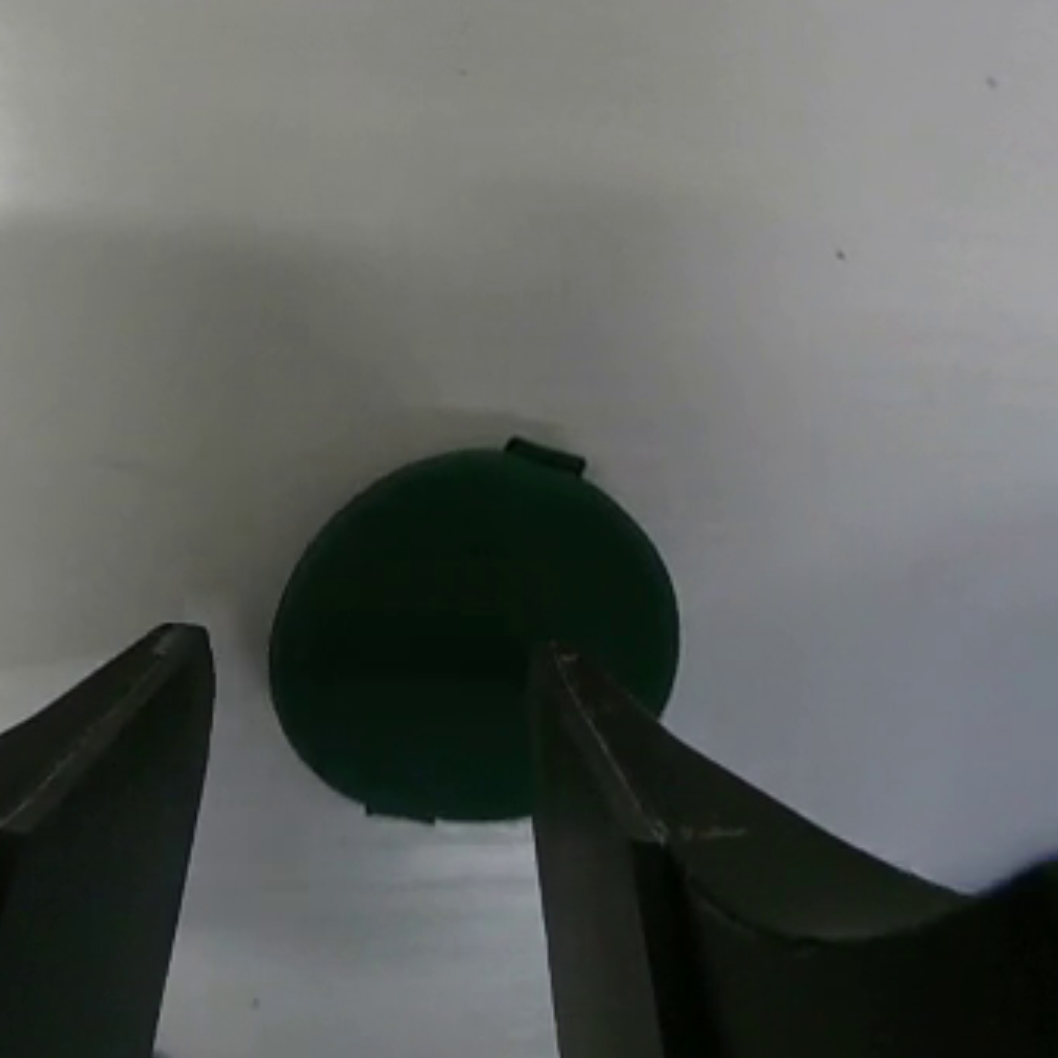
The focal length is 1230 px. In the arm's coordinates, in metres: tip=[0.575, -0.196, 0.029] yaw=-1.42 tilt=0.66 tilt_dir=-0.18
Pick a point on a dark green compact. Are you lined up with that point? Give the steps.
Dark green compact: pixel (467, 558)
Where the gripper would land if lowered vertically: (355, 651)
Offset right in the image: about 0.014 m
Offset up in the image: about 0.011 m
Image right, in the arm's axes = (cos(yaw), sin(yaw)) = (cos(-1.42), sin(-1.42)) = (0.150, -0.989)
Image up, in the arm's axes = (-sin(yaw), cos(yaw)) = (0.989, 0.150)
Move = offset right * image right + offset up * image up = 0.014 * (0.150, -0.989) + 0.011 * (0.989, 0.150) = (0.013, -0.012) m
New position = tip + move = (0.575, -0.196) + (0.013, -0.012) = (0.588, -0.208) m
Length of the move = sqrt(0.013^2 + (-0.012)^2) = 0.018 m
Lined up (within 0.02 m)? 0.018 < 0.02, so yes
